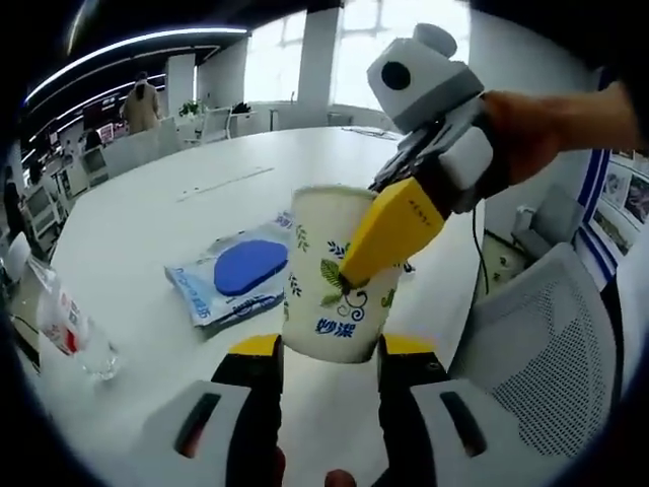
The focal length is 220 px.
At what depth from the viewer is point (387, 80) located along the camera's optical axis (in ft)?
0.382

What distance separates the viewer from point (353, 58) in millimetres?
2059

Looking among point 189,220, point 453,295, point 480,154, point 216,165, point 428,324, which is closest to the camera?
point 480,154

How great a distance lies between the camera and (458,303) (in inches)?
9.74

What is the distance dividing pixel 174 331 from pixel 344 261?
0.215 metres

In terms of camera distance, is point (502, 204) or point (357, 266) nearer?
point (357, 266)

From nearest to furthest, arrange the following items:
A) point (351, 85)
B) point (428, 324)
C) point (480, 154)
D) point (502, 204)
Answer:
point (480, 154) → point (428, 324) → point (502, 204) → point (351, 85)

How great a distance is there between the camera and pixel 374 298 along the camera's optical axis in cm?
9.5

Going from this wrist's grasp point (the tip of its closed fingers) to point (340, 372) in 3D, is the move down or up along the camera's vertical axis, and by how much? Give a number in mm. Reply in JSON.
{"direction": "down", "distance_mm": 71}

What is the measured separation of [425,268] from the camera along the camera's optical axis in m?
0.300

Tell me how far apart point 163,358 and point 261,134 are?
1192 millimetres

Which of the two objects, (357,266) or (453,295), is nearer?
(357,266)

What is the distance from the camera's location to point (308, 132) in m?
1.185

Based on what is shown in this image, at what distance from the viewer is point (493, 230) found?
6.276ft

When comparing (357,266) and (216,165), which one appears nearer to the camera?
(357,266)

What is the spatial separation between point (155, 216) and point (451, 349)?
0.554m

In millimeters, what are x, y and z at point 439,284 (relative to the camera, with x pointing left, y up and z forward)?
(-157, -61, 275)

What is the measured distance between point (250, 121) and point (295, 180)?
3216mm

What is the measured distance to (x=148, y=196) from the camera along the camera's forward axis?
406mm

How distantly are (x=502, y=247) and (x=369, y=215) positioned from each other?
259.1 centimetres

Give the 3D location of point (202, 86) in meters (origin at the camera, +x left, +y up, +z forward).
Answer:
(3.668, 4.436, 4.076)

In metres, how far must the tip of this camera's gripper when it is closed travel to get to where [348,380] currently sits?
0.089

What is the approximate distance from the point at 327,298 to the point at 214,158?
775mm

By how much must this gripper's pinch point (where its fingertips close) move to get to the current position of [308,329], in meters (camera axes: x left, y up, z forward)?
(0.008, 0.010, -0.031)

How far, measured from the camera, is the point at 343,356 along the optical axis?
0.305 feet

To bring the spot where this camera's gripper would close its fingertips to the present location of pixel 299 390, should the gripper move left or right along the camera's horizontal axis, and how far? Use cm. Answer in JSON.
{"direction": "left", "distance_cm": 2.5}

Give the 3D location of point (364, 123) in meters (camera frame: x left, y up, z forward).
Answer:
(-0.447, 1.551, 2.476)
